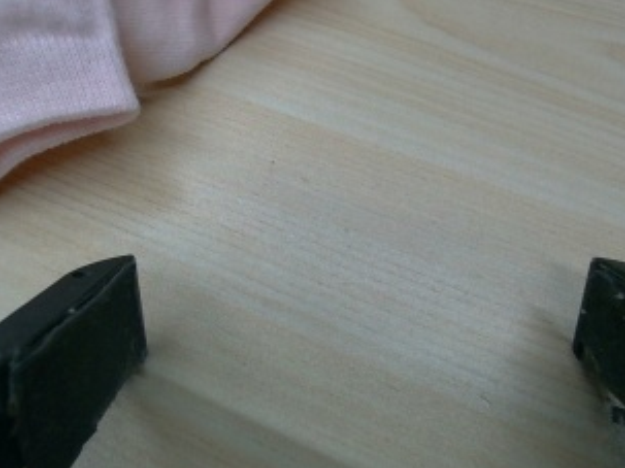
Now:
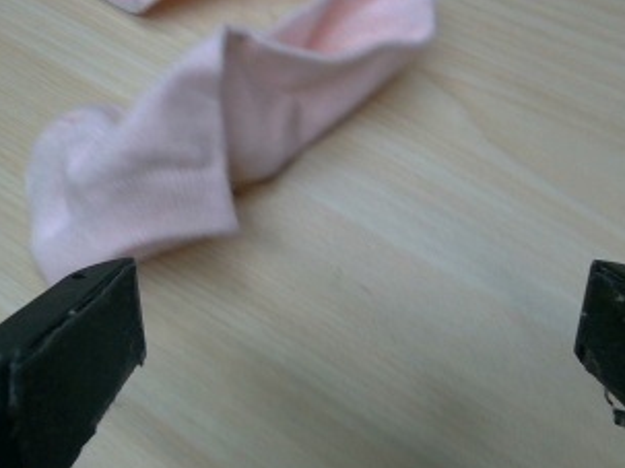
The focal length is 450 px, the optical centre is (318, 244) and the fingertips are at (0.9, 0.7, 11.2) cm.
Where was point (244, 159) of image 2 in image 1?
[144, 44]
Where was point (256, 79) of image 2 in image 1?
out of view
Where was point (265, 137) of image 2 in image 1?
[168, 21]
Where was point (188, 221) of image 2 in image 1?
[72, 98]
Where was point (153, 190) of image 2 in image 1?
[22, 60]
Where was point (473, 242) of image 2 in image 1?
[424, 119]
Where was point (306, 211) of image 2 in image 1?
[228, 109]
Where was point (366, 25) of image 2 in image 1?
out of view
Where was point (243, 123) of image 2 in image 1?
[138, 1]
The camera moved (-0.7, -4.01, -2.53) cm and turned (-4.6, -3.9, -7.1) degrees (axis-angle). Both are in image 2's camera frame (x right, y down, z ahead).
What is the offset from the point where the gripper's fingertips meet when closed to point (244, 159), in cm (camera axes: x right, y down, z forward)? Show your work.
Match in image 1: (144, 44)
Lens distortion: small
Without the rotation = (144, 44) rotated by (4.6, 3.9, 7.1) degrees = (200, -15)
Parallax in y = -15 − 159 = -174 px
Pixels from centre = -15 − 244 = -259 px
Depth = (focal length × move down − pixels from centre × move ahead) / parallax = (450 × (-4.01) − (-259) × (-2.53)) / (-174) = (-1804.5 − 655.27) / (-174) = -2459.77 / (-174) = 14.1 cm
Right of the camera = (x − centre x) × depth / focal length = (244 − 318) × 14.1 / 450 = -2.3 cm
Down from the camera = (y − centre y) × depth / focal length = (159 − 244) × 14.1 / 450 = -2.7 cm
From the fingertips = (right, down, depth) − fingertips = (-2.3, -2.7, 14.1) − (0.9, 0.7, 11.2) = (-3.2, -3.4, 2.9) cm
Would closing now pinch that exact spot? no
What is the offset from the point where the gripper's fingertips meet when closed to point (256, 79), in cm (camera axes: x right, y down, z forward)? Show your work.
Match in image 1: out of view, so can't triangulate
Depth ≈ 14.0 cm
Right of the camera = (x − centre x) × depth / focal length = (256 − 318) × 14.0 / 450 = -1.9 cm
Down from the camera = (y − centre y) × depth / focal length = (79 − 244) × 14.0 / 450 = -5.1 cm
From the fingertips = (right, down, depth) − fingertips = (-1.9, -5.1, 14.0) − (0.9, 0.7, 11.2) = (-2.8, -5.8, 2.8) cm
Would closing now pinch that exact spot? no
